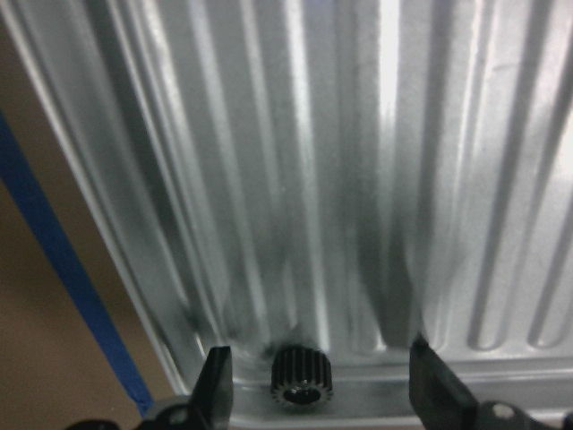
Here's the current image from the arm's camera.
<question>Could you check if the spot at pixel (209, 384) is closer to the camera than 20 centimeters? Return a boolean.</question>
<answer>true</answer>
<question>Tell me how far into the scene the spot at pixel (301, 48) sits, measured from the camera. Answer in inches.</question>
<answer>approximately 3.7 inches</answer>
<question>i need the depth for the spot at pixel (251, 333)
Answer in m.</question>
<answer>approximately 0.147 meters</answer>
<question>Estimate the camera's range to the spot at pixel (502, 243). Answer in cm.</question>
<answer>approximately 12.1 centimeters</answer>
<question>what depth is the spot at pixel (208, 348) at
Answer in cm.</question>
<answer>approximately 15.3 centimeters</answer>
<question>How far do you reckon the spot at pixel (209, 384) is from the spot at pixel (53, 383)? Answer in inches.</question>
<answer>approximately 3.6 inches</answer>
